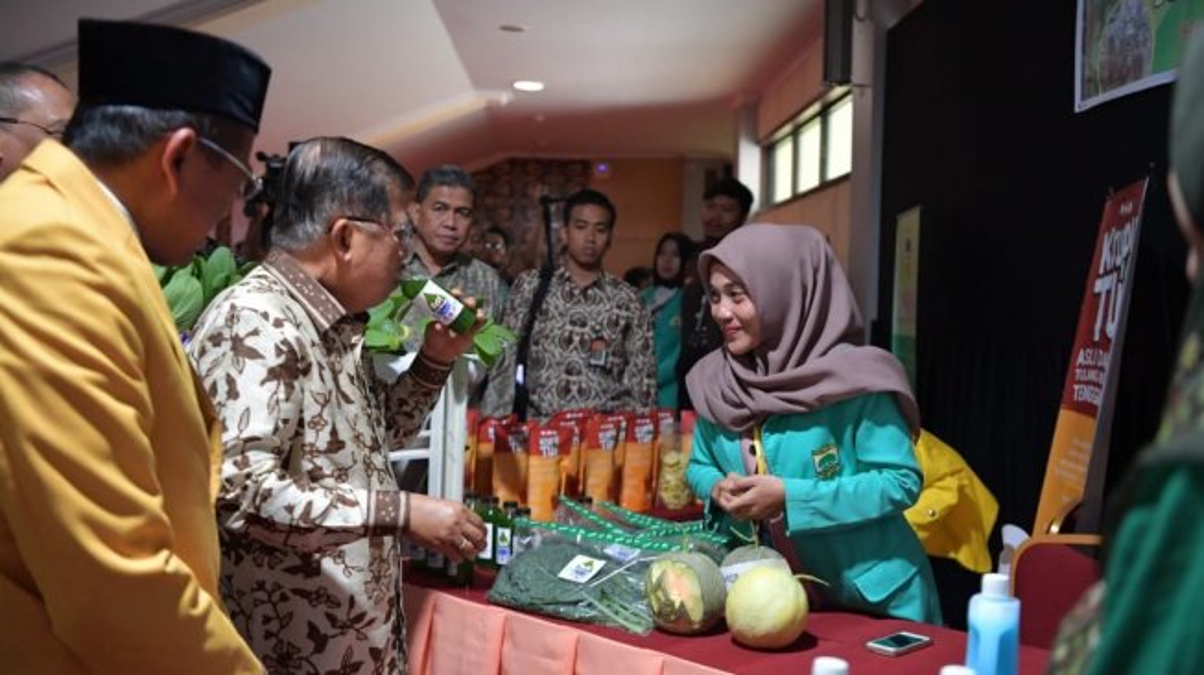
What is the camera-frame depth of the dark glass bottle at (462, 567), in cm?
238.5
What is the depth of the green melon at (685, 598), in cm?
187.9
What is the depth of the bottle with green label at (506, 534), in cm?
241.6
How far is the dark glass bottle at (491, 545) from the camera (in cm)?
245.1
